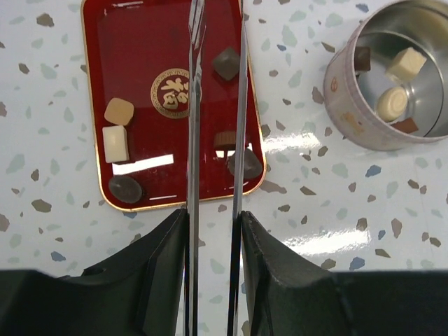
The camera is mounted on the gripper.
On which side of the open tin at x=343, y=90 do the gripper's jaws appear in the photo, left or right? Left
Look at the open tin at x=343, y=90: is the red tray at x=141, y=42 to its left or its right in the photo? Left
